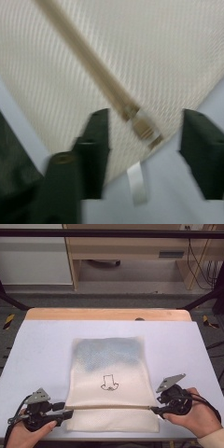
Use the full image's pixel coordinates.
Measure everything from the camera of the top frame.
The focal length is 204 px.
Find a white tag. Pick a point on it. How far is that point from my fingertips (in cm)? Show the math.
Where the fingertips would meet: pixel (144, 123), depth ~ 11.2 cm
White tag: pixel (136, 183), depth ~ 15.1 cm
Forward = object depth - fingertip depth = 15.1 - 11.2 = 3.9 cm
Right of the fingertips ~ -0.3 cm
Down from the fingertips ~ 4.7 cm
Straight-line distance = sqrt(forward**2 + right**2 + down**2) = sqrt(3.9**2 + (-0.3)**2 + 4.7**2) = 6.1 cm
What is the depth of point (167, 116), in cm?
15.8
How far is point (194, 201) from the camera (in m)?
0.146
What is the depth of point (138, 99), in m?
0.160
